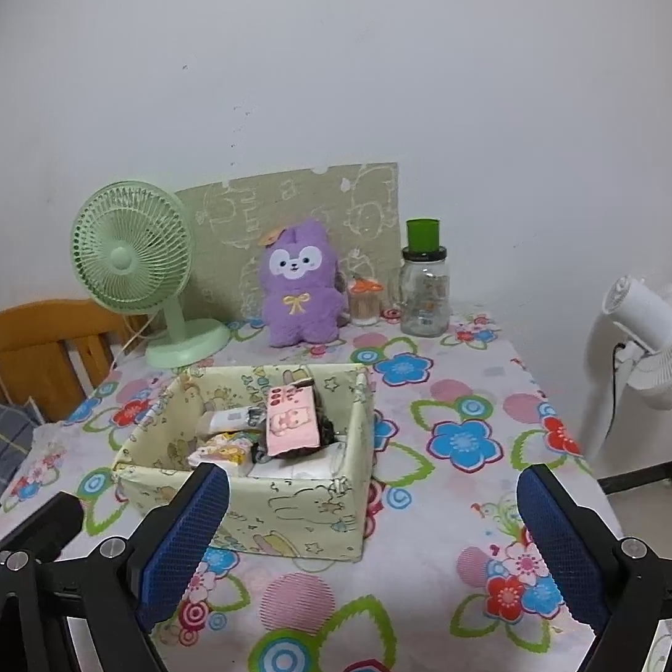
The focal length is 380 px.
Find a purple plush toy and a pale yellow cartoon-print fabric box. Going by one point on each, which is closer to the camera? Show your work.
Purple plush toy: pixel (301, 309), depth: about 59.3 cm
Pale yellow cartoon-print fabric box: pixel (298, 517), depth: about 24.0 cm
Compare the depths: 24.0 < 59.3
Closer: pale yellow cartoon-print fabric box
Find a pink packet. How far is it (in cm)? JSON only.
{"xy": [290, 420], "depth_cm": 28.5}
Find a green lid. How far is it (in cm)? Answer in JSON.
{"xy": [421, 230], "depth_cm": 54.0}
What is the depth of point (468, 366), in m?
0.522
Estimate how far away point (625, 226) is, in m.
0.651
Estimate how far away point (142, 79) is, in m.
0.484
